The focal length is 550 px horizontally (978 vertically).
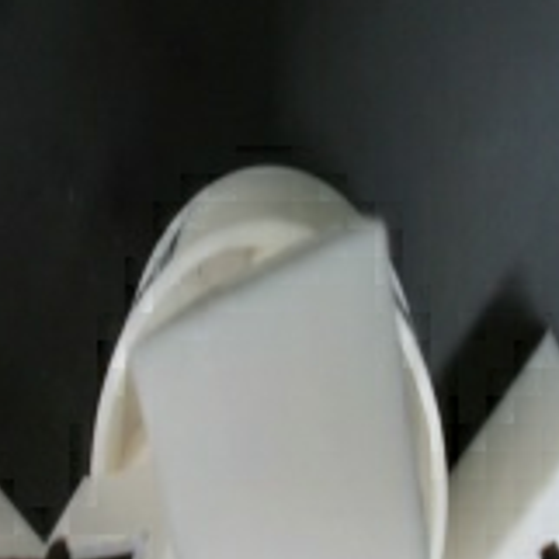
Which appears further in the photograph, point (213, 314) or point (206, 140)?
point (206, 140)

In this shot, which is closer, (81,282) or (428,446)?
(428,446)

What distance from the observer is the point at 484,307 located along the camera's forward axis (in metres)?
0.17

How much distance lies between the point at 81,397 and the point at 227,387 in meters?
0.13

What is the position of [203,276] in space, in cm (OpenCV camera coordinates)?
(-2.3, -0.1, 16.1)

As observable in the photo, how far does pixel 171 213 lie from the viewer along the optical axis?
0.17m

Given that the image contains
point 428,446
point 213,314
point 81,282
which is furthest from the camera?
point 81,282

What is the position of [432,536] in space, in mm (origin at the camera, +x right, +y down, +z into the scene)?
(44, 42, 160)

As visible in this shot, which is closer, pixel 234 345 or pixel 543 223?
pixel 234 345

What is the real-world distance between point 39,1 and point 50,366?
0.215 ft

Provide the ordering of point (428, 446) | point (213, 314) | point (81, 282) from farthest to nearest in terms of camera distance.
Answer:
point (81, 282) → point (428, 446) → point (213, 314)

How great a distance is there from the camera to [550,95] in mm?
162

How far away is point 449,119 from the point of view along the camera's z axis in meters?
0.16

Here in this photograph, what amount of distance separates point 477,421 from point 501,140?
0.05 meters

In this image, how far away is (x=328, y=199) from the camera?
0.16 m

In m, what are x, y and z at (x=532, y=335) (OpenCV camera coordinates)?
(0.081, 0.010, 0.177)

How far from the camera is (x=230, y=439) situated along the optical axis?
0.07 m

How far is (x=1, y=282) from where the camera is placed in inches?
6.86

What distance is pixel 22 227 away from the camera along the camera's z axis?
17.0cm

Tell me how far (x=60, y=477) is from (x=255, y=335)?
14.3 cm

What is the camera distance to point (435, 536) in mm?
159

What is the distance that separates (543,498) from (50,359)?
0.501 ft

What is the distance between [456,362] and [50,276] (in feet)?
0.43
